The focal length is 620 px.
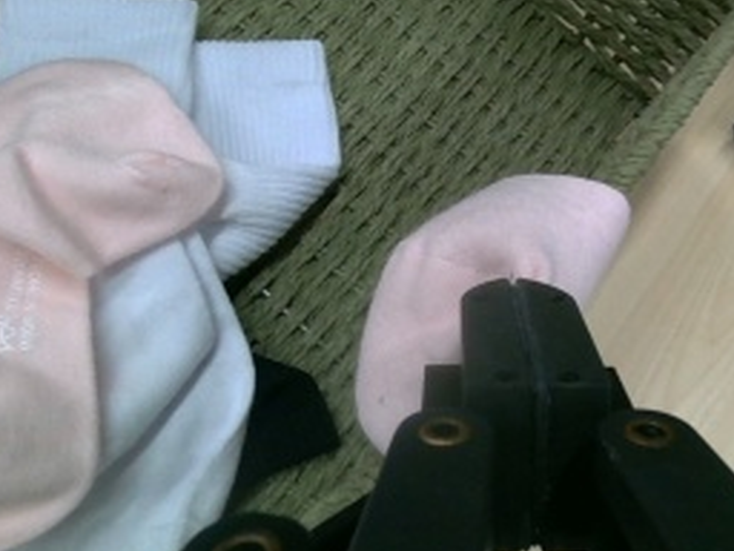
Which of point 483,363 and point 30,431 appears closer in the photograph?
point 483,363

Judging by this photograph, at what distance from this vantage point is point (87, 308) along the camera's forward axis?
0.19 metres

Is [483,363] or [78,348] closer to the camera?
[483,363]

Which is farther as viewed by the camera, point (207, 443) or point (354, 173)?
point (354, 173)

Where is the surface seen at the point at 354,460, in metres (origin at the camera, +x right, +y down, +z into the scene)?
(-0.004, 0.067, 0.225)

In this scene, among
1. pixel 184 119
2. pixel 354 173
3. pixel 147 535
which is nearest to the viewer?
pixel 147 535

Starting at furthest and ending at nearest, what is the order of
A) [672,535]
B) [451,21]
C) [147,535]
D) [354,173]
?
[451,21], [354,173], [147,535], [672,535]

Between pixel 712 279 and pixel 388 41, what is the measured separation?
0.595 ft

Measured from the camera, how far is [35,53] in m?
0.24

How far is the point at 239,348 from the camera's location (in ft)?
0.69

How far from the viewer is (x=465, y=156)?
0.863ft

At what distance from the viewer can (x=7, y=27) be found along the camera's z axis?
246 millimetres

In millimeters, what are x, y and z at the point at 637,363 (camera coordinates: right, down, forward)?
(116, 37, 253)

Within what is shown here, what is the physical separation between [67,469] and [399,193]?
15.0cm

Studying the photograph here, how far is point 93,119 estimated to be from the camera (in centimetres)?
20.6

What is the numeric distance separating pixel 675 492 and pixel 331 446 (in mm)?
171

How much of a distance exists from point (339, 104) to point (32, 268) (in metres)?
0.13

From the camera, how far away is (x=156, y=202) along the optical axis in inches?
7.93

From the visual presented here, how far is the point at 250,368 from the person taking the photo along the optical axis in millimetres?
209

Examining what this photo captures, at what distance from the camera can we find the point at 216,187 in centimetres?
21.1

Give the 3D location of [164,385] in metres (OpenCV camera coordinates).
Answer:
(-0.060, 0.033, 0.196)

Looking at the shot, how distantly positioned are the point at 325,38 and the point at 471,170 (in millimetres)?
84

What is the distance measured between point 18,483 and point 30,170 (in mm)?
85
